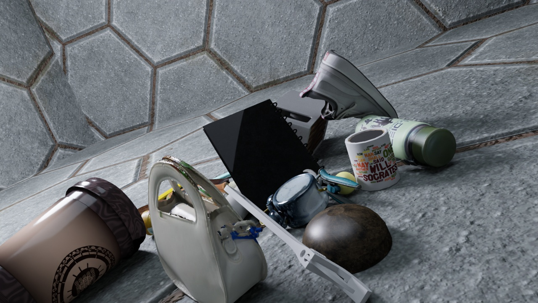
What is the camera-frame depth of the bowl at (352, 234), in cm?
51.9
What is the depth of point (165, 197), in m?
0.763
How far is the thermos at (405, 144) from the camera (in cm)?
74.4
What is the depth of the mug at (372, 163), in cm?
69.3
